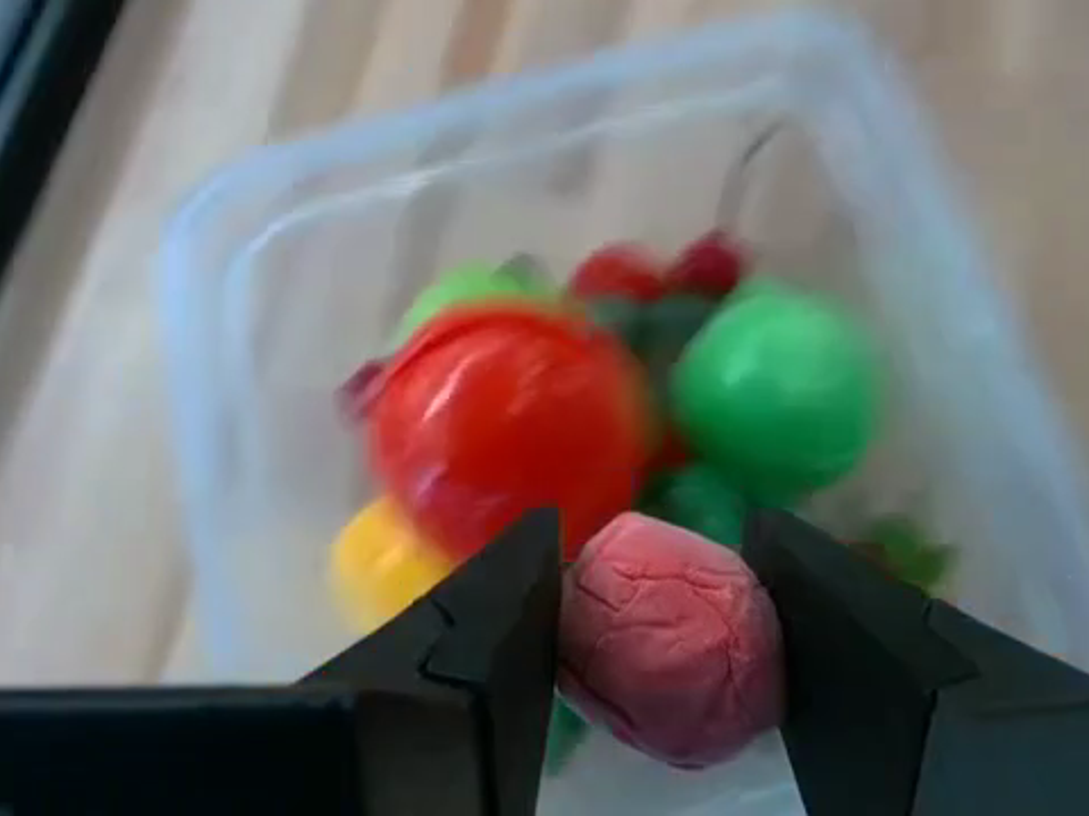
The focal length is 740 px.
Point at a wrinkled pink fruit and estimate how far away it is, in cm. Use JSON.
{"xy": [672, 665], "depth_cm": 8.4}
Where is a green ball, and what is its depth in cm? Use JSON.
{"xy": [772, 384], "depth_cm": 16.8}
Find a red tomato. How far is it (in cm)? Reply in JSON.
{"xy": [511, 411], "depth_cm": 13.5}
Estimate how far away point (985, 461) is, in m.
0.21
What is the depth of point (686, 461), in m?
0.17
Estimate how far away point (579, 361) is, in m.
0.14
